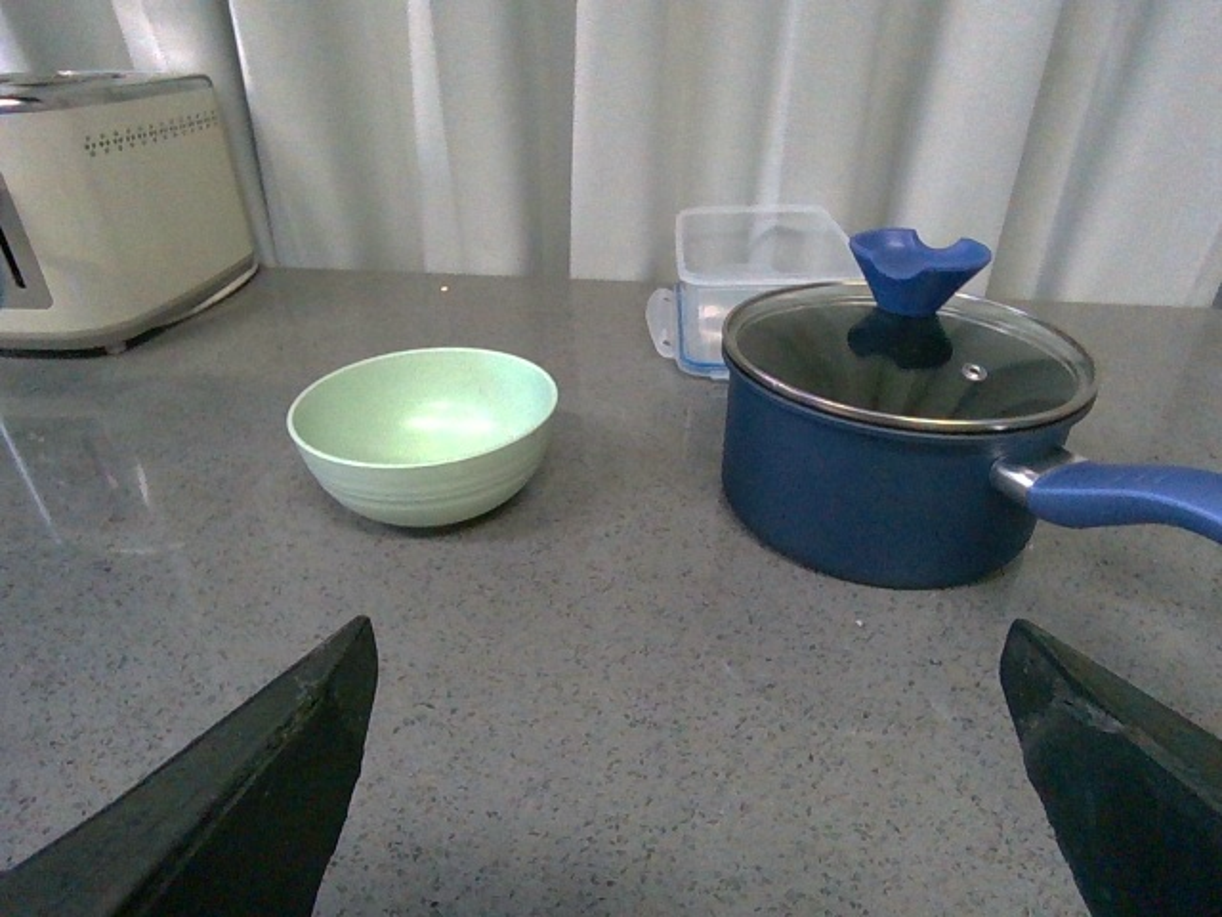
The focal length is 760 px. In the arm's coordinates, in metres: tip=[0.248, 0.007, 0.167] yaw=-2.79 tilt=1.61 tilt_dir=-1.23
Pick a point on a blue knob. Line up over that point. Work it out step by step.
Blue knob: at (917, 268)
Going straight down, the gripper lands: below the picture
Error right in the picture ≈ 0.124 m
Error up in the picture ≈ 0.251 m
Picture right, in the arm's axes = (cos(yaw), sin(yaw)) = (cos(-2.79), sin(-2.79)) = (-0.939, -0.344)
Picture up, in the arm's axes = (-sin(yaw), cos(yaw)) = (0.344, -0.939)
Move = error right × picture right + error up × picture up = 0.124 × (-0.939, -0.344) + 0.251 × (0.344, -0.939) = (-0.030, -0.278) m
New position = tip + move = (0.248, 0.007) + (-0.030, -0.278) = (0.218, -0.271) m
Length of the move = √((-0.030)² + (-0.278)²) = 0.280 m
Lined up to begin with (within 0.02 m)? 0.280 ≥ 0.02, so no
